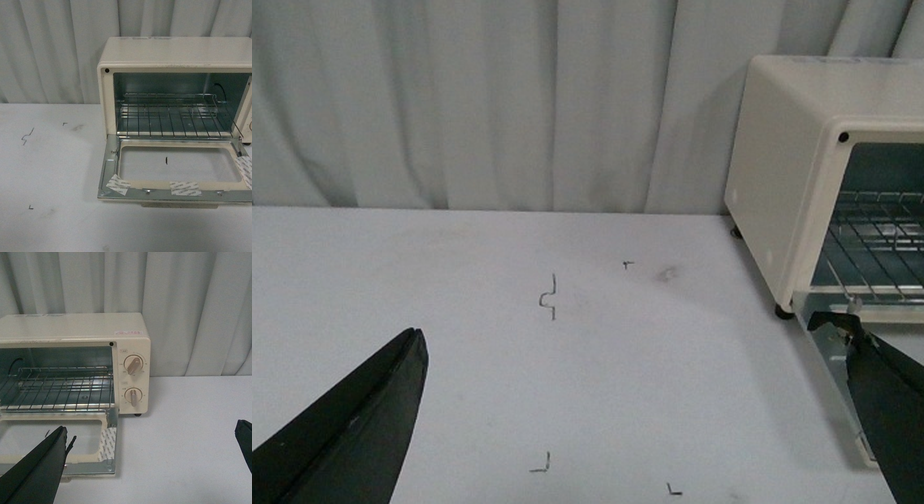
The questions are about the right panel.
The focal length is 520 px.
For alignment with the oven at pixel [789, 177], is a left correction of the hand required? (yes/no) No
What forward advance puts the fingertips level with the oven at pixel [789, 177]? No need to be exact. Around 12 inches forward.
